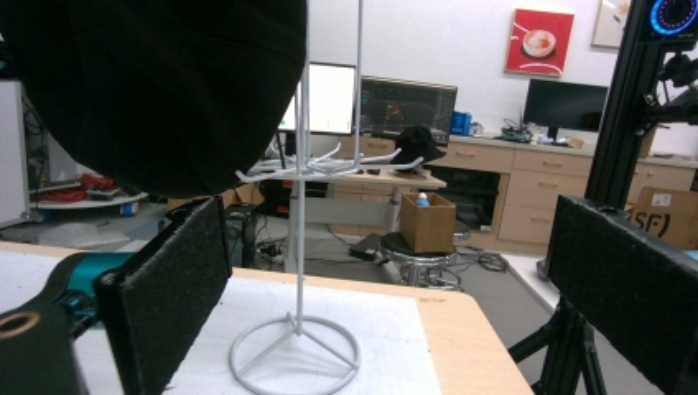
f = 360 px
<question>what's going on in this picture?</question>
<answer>a robot gripper is open over a table with a white wire rack and a black hat up close, in a room with monitors, drawers and boxes behind.</answer>
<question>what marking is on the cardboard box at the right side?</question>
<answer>it has dark letters that look like "sf" printed on it.</answer>
<question>Who is nearer to the camera, pixel column 460, row 69 or pixel column 369, row 305?</question>
<answer>pixel column 369, row 305</answer>
<question>Let me know how far beyond the hat at column 157, row 81 the stand at column 297, row 354 sits along the viewing direction.</question>
<answer>16 cm</answer>
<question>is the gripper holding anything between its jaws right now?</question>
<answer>no, there's nothing gripped between the two black jaws.</answer>
